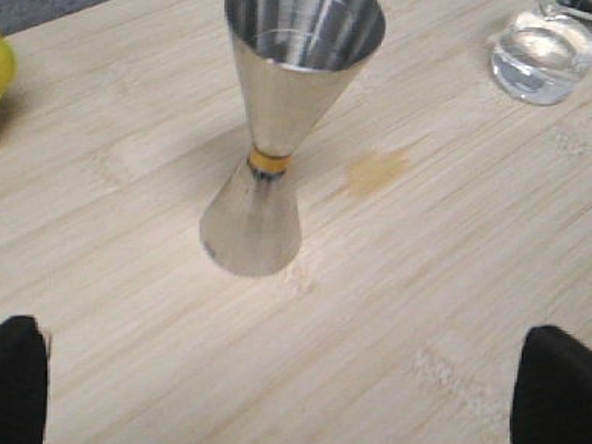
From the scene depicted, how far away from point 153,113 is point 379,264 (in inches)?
4.69

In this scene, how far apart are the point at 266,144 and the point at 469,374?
0.12 meters

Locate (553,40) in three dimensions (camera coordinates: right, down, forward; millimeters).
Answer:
(124, -88, 360)

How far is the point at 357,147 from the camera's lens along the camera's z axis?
341 mm

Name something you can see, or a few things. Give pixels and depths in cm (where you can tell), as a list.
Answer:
- beaker (557, 26)
- jigger (279, 118): 22.9 cm

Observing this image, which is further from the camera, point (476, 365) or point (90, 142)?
point (90, 142)

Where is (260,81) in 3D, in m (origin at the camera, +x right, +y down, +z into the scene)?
(-0.010, -0.041, 0.215)

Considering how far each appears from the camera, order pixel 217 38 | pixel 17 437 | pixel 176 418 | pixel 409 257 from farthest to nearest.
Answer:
pixel 217 38, pixel 409 257, pixel 176 418, pixel 17 437

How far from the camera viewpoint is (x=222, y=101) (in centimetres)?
34.1

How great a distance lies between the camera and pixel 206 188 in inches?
12.35

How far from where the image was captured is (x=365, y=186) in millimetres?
329

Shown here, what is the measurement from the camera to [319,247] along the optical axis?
12.09 inches

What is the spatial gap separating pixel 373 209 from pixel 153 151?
9.7cm

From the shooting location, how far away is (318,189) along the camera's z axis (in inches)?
12.74

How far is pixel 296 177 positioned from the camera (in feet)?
1.07

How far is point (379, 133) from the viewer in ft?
1.14

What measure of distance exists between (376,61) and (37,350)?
0.30 m

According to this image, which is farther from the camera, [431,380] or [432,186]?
[432,186]
